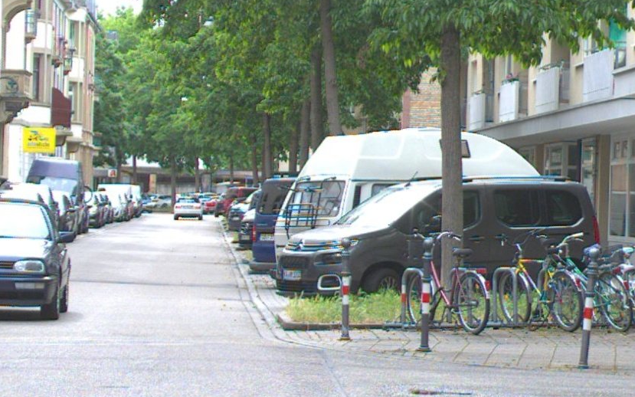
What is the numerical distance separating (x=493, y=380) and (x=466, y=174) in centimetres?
1140

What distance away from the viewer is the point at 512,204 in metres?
34.4

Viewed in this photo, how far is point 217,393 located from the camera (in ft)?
59.5

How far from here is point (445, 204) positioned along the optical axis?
34126 millimetres

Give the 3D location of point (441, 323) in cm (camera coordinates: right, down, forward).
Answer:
(136, 136, 2869)

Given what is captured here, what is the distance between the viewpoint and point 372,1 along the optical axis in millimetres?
53575

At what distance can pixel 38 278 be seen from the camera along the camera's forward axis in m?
30.6

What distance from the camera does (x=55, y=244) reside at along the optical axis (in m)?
31.1

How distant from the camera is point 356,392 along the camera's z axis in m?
18.7

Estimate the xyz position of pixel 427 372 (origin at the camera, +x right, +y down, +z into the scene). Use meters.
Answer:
(0.91, 1.43, 21.71)

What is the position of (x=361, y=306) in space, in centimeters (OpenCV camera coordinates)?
(50, 122, 2977)

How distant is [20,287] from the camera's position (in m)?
30.6

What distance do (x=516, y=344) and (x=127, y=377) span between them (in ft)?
24.2

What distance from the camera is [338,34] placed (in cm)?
5606
